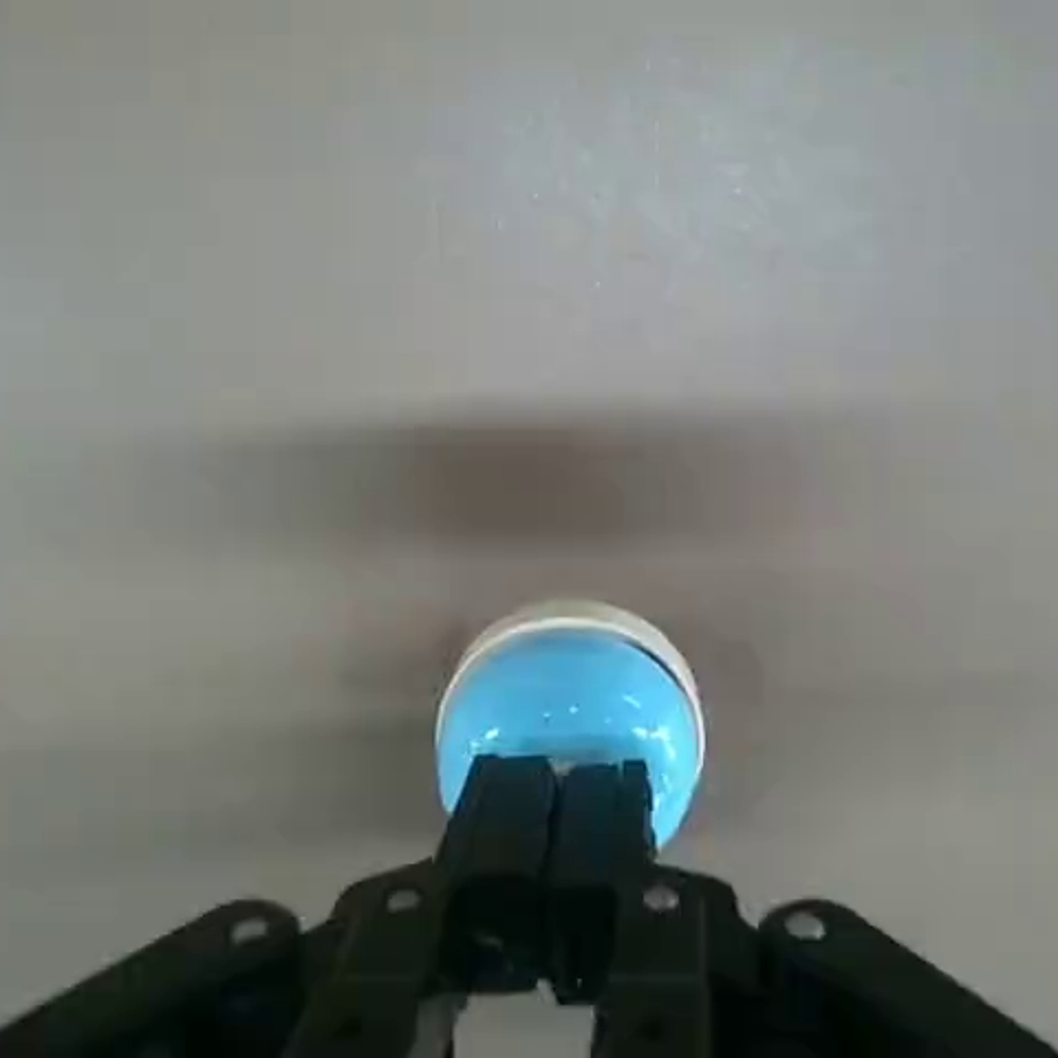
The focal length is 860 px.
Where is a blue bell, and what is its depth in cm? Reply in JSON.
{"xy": [567, 710], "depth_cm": 17.6}
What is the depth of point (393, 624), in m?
0.202
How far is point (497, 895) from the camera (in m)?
0.110
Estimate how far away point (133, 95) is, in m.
0.176
